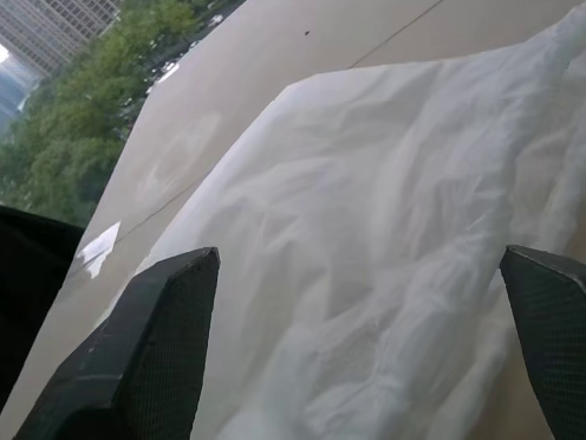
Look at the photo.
Query: Is the surface at <386, 85> at a shallower depth than the surface at <470, 212>?
A) No
B) Yes
Result: A) No
Query: What's the camera depth reading for the surface at <458, 63>?
A) 91 mm
B) 195 mm
C) 133 mm
D) 284 mm
Result: B) 195 mm
Query: Would you say the surface at <112, 267> sits under 200 mm away from the camera?
A) No
B) Yes
Result: A) No
Query: Work out how far the surface at <562, 355> is from the surface at <470, 212>.
A) 45 mm
B) 13 mm
C) 24 mm
D) 83 mm
Result: A) 45 mm
Query: depth check: the surface at <167, 299> vs the surface at <316, 77>, which is farther
A) the surface at <316, 77>
B) the surface at <167, 299>
Result: A) the surface at <316, 77>
